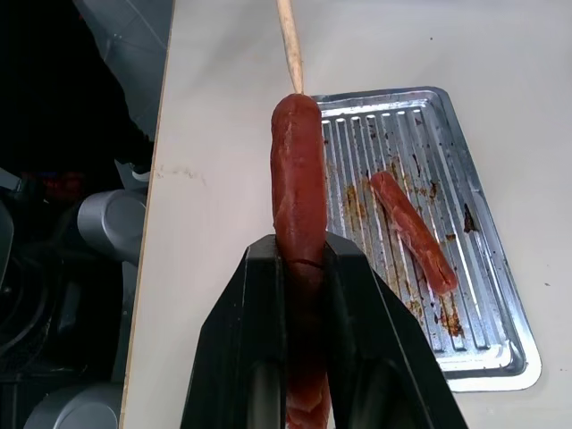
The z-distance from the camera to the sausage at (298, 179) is 8.8 cm.
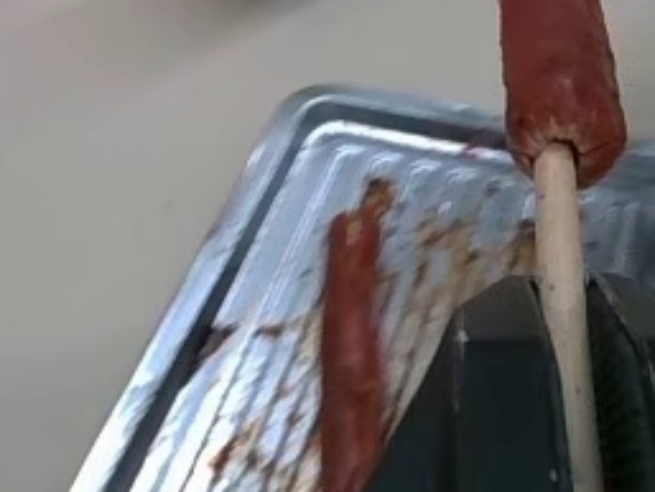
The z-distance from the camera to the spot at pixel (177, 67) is 37.3 cm.
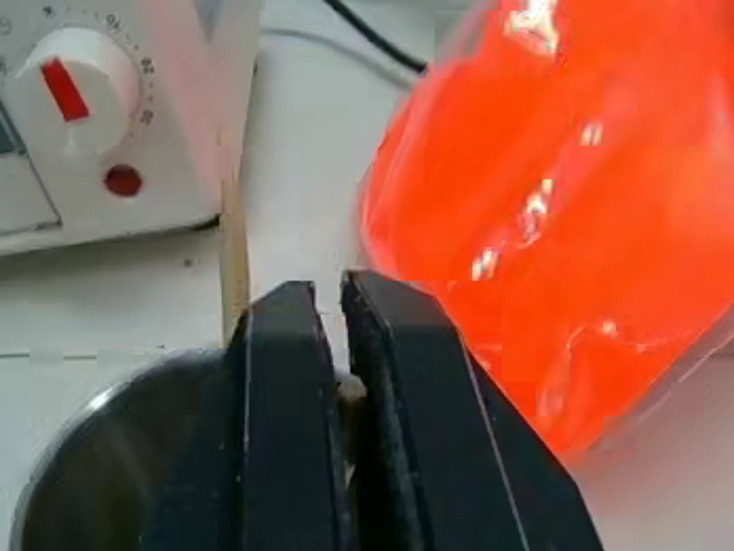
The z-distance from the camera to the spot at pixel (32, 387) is 29.6 cm.
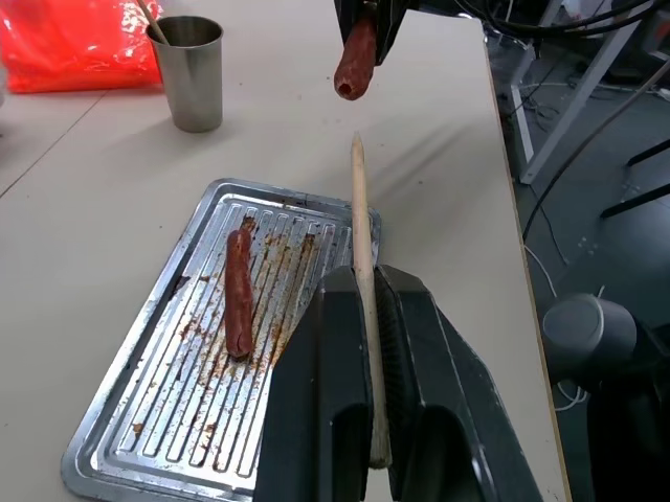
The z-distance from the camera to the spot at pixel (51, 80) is 41.7 cm.
